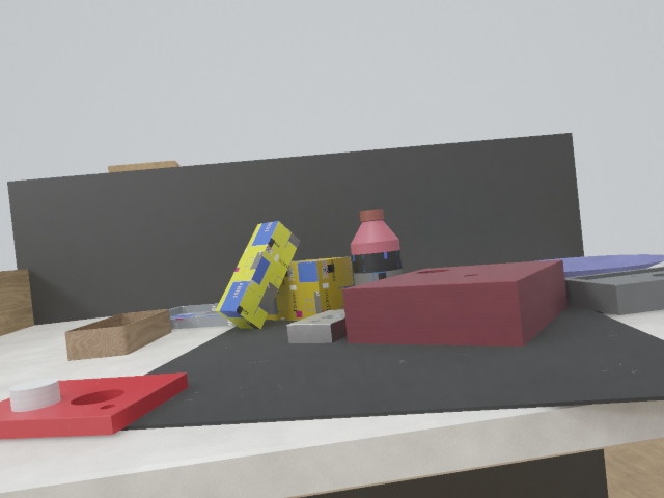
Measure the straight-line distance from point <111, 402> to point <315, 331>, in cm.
Around 22.6 centimetres.
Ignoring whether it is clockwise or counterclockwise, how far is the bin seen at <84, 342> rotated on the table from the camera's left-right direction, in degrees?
Around 88°.
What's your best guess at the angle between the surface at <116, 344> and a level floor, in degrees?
Around 90°.
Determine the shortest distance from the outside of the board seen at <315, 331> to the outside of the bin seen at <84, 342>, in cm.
Around 19.0 centimetres.
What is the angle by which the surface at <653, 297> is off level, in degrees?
Around 90°.
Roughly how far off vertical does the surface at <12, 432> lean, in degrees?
Around 0°.
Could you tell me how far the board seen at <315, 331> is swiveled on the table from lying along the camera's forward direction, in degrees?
Around 28°.
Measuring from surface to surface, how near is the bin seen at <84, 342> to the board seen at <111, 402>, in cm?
Around 16.2 centimetres.
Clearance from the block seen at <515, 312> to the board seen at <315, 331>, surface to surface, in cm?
Around 1.8 centimetres.
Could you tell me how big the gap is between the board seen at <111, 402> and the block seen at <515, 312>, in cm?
Around 16.4 centimetres.
